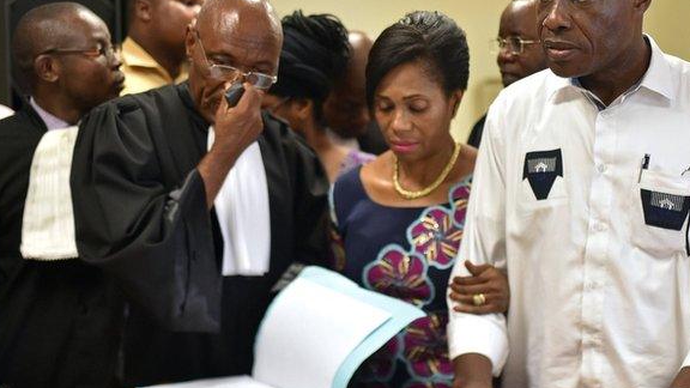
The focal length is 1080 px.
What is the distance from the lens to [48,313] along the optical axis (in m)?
2.66

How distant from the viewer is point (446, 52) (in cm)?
242

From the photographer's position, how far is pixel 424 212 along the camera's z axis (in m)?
2.35

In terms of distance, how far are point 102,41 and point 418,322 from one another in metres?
1.32

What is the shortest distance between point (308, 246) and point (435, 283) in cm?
33

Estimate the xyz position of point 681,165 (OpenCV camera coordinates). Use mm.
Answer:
(622, -52, 1977)

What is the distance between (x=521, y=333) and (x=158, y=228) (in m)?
0.74

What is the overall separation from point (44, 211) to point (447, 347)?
3.17 ft

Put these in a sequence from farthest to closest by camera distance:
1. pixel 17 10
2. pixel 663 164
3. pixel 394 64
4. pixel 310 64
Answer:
pixel 17 10
pixel 310 64
pixel 394 64
pixel 663 164

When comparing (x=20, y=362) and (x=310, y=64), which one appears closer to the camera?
(x=20, y=362)

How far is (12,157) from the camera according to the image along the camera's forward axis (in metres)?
2.75

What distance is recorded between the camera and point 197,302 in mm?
2151

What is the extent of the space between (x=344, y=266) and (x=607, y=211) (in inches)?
25.3

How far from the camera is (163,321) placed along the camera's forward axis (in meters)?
2.13

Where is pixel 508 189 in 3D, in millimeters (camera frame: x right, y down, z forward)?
(324, -8, 2133)

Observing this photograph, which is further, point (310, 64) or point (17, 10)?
point (17, 10)

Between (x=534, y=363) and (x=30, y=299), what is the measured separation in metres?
1.26

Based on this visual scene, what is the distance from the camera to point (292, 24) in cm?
318

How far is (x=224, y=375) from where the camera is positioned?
238 cm

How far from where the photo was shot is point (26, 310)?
2671 mm

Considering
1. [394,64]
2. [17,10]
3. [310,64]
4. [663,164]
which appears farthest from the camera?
[17,10]

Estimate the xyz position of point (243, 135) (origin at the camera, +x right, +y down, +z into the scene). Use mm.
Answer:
(-201, -116, 2175)
